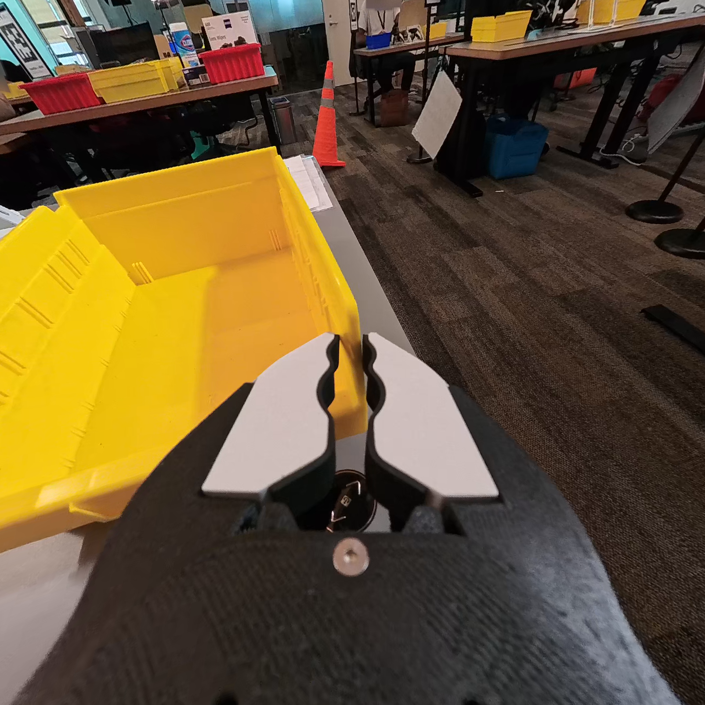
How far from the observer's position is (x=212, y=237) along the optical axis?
0.335 m

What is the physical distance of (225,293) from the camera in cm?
31.5

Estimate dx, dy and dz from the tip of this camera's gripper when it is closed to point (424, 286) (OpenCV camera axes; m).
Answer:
(0.352, -0.316, 1.296)

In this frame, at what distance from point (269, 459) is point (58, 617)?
0.179 meters

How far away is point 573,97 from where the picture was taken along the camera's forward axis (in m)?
3.451

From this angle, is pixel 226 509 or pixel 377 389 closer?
pixel 226 509

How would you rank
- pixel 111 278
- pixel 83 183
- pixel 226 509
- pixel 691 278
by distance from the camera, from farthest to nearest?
1. pixel 83 183
2. pixel 691 278
3. pixel 111 278
4. pixel 226 509

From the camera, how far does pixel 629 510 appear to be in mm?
751

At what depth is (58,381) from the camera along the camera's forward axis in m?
0.210

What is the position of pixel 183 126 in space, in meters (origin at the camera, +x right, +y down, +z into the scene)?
(-0.826, -1.106, 1.445)

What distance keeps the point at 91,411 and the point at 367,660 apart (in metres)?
0.276

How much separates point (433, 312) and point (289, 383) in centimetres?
128.6

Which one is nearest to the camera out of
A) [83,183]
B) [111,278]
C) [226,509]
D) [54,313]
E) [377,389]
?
[226,509]

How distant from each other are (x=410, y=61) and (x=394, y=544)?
15.466ft

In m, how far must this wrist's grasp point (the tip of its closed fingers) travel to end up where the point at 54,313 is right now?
0.241

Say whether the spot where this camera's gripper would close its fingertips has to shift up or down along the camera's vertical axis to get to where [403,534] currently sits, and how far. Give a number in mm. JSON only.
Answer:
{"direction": "down", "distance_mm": 40}

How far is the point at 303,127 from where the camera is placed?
405.7 centimetres

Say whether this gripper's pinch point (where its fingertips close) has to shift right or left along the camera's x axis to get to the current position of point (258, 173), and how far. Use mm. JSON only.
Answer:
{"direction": "left", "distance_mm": 98}

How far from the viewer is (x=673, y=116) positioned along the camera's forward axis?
1834 millimetres

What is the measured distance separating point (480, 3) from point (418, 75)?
3.454 m

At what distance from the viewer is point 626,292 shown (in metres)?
1.263

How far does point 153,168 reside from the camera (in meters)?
2.028

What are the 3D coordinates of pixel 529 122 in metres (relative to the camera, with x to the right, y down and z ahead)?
(1.227, -1.596, 2.052)

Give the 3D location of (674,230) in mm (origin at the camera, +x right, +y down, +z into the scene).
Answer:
(1594, -606, 1463)

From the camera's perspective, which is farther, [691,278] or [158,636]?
[691,278]

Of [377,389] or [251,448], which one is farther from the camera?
[377,389]

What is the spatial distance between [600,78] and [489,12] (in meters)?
3.337
